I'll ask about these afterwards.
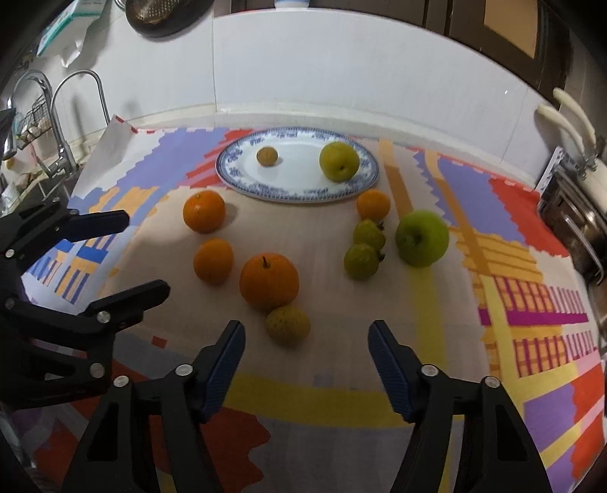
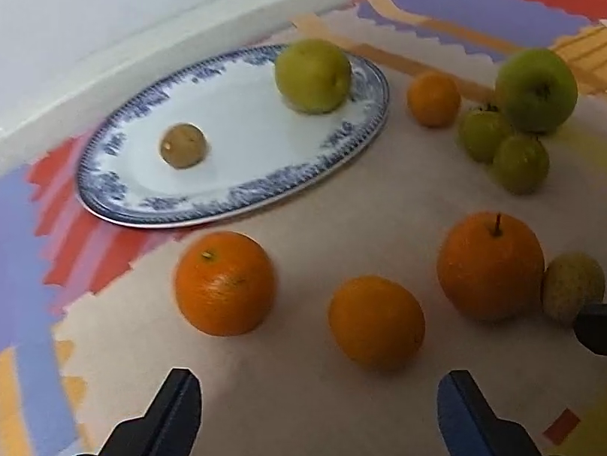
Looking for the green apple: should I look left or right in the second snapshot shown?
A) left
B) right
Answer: B)
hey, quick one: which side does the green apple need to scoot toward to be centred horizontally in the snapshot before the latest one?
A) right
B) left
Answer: B)
